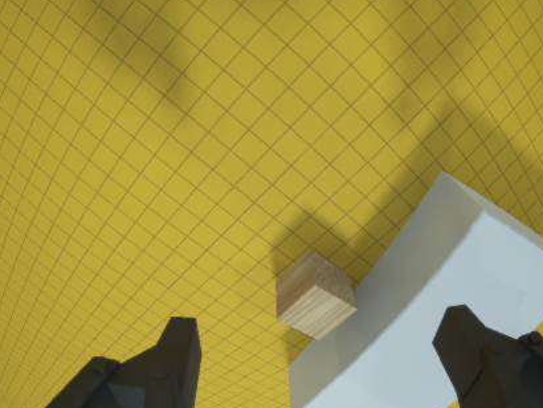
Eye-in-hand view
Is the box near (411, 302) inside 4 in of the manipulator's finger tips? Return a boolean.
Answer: true
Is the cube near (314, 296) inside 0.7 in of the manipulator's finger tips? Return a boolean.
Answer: false
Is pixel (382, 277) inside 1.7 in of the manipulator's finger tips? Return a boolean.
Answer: false
